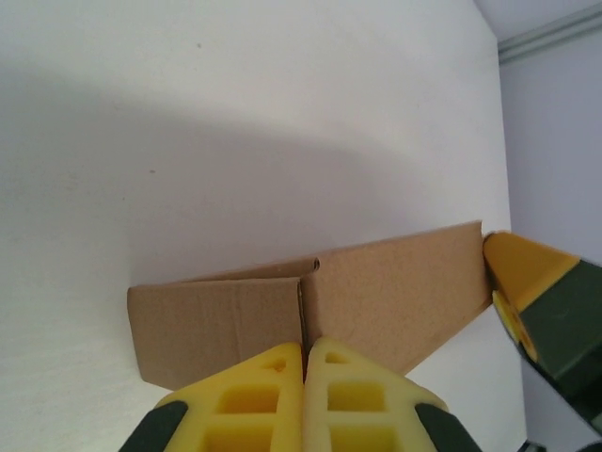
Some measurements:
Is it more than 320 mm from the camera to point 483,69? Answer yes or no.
yes
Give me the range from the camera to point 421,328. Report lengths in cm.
Looks like 14.3 cm.
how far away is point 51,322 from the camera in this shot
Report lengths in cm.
12.8 cm, roughly.
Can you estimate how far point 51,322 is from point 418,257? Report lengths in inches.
Looks like 5.4 in.
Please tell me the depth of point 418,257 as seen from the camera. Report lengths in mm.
Estimated at 146 mm.
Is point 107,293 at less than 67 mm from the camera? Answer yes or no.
no
